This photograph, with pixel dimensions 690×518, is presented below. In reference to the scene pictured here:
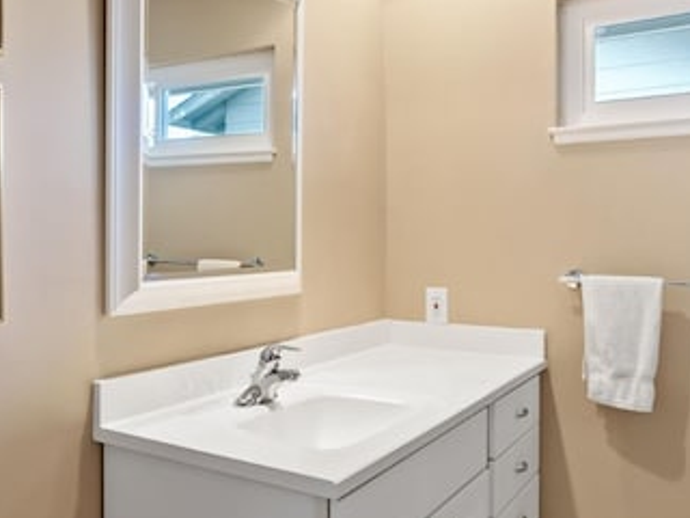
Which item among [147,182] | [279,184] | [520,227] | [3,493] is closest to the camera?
[3,493]

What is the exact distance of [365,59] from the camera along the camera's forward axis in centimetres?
233

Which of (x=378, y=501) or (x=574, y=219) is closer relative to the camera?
(x=378, y=501)

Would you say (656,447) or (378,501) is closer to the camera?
(378,501)

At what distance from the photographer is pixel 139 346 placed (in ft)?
4.67

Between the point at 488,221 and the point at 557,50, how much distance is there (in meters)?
0.57

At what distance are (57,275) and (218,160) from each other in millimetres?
553

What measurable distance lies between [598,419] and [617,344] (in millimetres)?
265

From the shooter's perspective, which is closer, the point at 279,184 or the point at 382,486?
the point at 382,486

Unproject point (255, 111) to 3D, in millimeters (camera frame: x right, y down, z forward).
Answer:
(-244, -395, 1775)

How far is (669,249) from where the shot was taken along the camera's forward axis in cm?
205

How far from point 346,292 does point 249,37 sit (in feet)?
2.89

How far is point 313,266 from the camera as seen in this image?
6.72 ft

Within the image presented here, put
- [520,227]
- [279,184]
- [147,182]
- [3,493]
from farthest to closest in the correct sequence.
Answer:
1. [520,227]
2. [279,184]
3. [147,182]
4. [3,493]

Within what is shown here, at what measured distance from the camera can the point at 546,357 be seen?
7.23ft

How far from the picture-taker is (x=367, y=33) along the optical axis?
234cm

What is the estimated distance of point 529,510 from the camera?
2.08 metres

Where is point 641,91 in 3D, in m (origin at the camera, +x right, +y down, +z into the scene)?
(0.88, -0.51, 2.13)

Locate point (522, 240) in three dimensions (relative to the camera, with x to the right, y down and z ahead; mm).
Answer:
(559, -60, 2233)

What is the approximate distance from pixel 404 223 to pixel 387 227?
0.07m

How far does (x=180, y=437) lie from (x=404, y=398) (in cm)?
62

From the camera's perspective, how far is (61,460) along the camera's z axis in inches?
49.1

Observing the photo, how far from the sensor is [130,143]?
1361 mm
